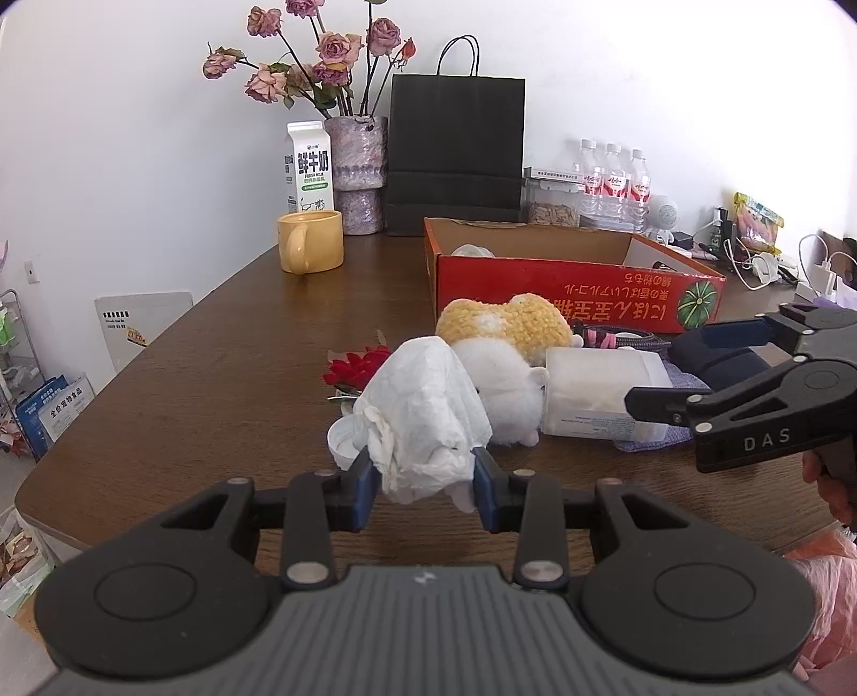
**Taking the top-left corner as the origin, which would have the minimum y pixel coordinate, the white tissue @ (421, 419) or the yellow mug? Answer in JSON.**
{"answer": "the yellow mug"}

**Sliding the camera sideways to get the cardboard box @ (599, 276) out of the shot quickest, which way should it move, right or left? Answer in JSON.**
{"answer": "left"}

